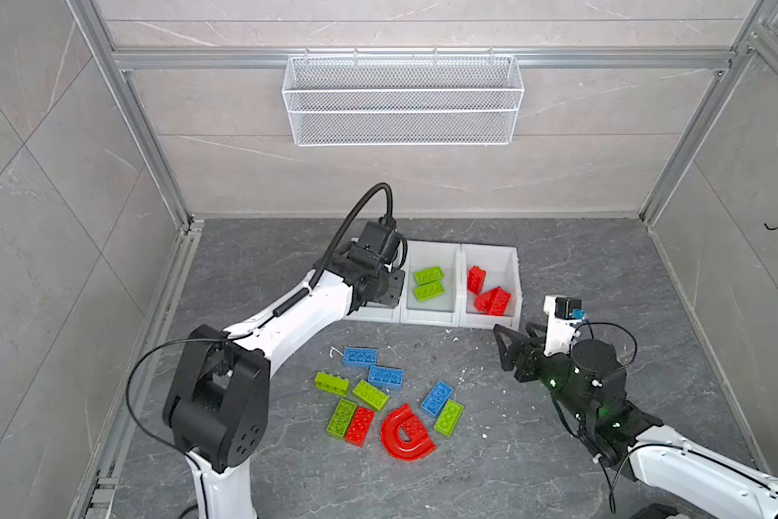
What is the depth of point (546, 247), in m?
1.177
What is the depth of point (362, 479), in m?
0.838
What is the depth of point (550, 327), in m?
0.742
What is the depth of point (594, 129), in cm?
107.6
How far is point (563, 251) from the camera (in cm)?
116.1
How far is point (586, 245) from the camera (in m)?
1.180
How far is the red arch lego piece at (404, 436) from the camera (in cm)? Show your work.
Edges: (389, 413), (419, 459)
Physical span ≈ 9.4 cm
Span in pixels = √((419 - 389)² + (459 - 413)²) = 55 px
Focal length ≈ 490 px
Distance = focal length × physical span / span in pixels = 490 × 9.4 / 55 = 83.7 cm
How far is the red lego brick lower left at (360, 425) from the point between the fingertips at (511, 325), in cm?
32.3
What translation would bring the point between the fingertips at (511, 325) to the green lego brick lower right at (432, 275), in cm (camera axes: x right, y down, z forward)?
-11.7, -7.9, 25.7
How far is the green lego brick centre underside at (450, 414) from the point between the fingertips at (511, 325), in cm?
20.7
